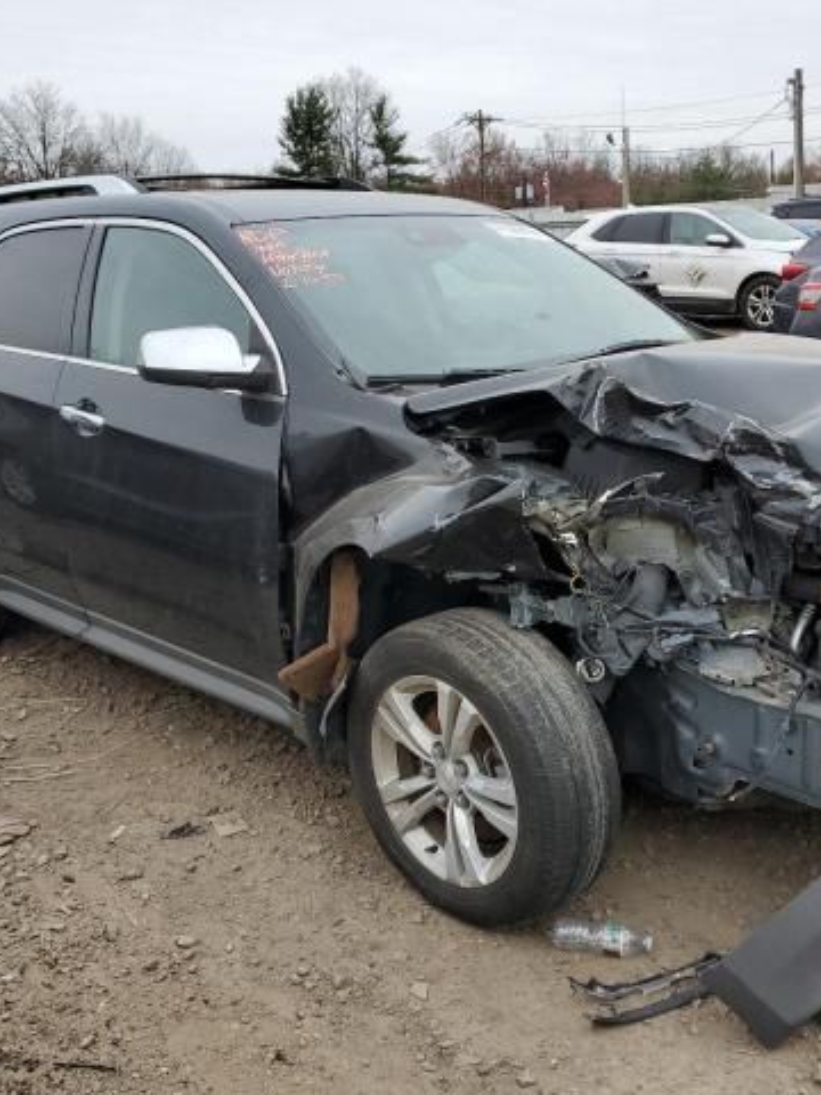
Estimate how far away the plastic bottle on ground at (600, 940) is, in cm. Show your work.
Edge pixels: (549, 932), (652, 945)
Actual size ≈ 25.2 cm
Apparent size = √((652 − 549)² + (945 − 932)²) = 104 px
Focal length ≈ 1270 px
Depth = focal length × actual size / apparent size = 1270 × 25.2 / 104 = 307.7 cm
